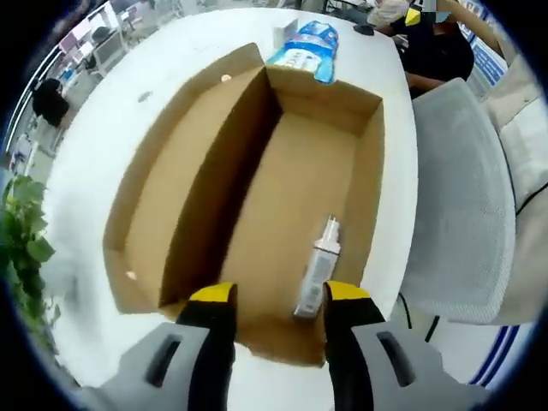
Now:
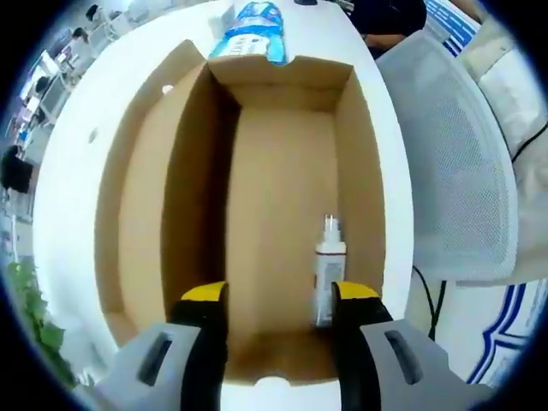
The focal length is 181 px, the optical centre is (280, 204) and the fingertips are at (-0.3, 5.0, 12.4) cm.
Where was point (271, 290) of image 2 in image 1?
[265, 270]
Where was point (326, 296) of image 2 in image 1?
[311, 287]
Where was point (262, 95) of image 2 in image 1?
[303, 106]
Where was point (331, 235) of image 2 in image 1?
[330, 234]
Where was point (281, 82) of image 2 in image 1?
[321, 99]
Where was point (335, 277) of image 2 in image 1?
[324, 273]
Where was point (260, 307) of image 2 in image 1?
[250, 283]
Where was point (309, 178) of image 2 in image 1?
[324, 184]
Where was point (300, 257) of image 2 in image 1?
[298, 248]
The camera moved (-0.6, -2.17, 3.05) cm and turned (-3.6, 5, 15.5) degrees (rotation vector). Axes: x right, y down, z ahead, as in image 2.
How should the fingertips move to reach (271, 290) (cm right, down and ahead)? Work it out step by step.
Same point in image 1: (265, 270)
Lens distortion: too large to triangulate
Depth ≈ 18.0 cm
Right of the camera ≈ -1.0 cm
Down from the camera ≈ 9.4 cm
Offset = (right, down, depth) − fingertips = (-1.0, 9.4, 18.0) − (-0.3, 5.0, 12.4) = (-0.7, 4.4, 5.6) cm
Between the fingers? no
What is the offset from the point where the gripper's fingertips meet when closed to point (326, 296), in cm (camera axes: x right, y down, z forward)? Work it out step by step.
Same point in image 1: (311, 287)
Lens distortion: too large to triangulate
Depth ≈ 15.5 cm
Right of the camera ≈ 4.4 cm
Down from the camera ≈ 9.0 cm
Offset = (right, down, depth) − fingertips = (4.4, 9.0, 15.5) − (-0.3, 5.0, 12.4) = (4.7, 4.0, 3.1) cm
Between the fingers? no
